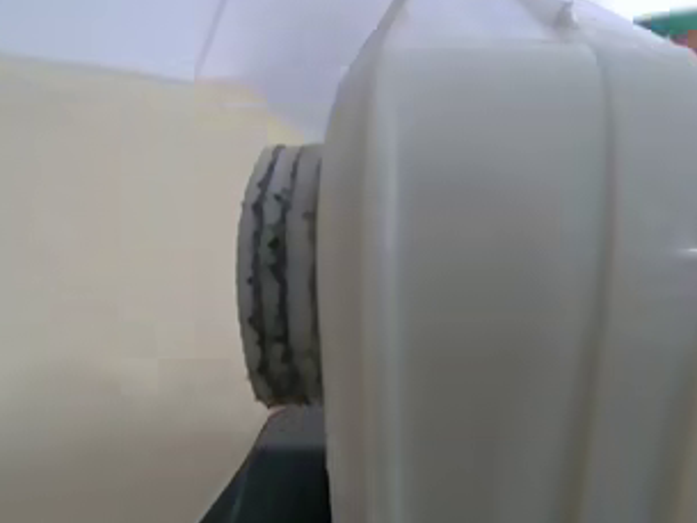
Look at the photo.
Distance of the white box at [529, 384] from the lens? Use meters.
0.056 meters
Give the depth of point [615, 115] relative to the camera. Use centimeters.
6.0 centimeters
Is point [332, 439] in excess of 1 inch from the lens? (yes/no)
yes
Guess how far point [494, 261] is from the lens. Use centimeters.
5.7 centimeters
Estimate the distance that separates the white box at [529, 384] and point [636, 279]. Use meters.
0.009 meters
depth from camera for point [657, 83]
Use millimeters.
62 millimeters
